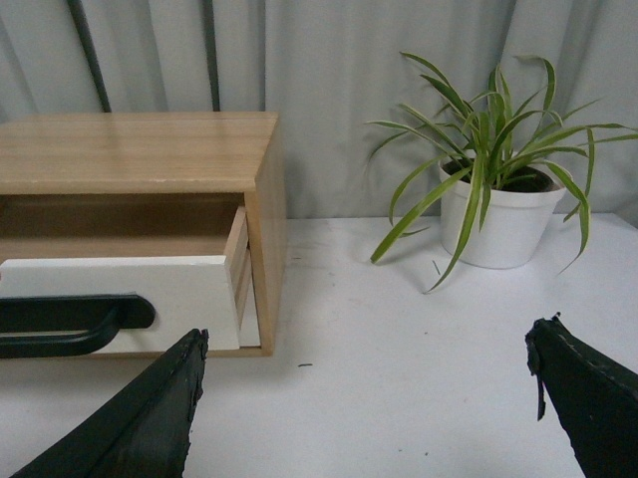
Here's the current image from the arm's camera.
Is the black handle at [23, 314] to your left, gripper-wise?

Yes.

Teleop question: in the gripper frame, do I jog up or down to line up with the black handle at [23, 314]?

Go down.

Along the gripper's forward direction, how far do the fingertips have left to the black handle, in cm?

Close to 12.4 cm.

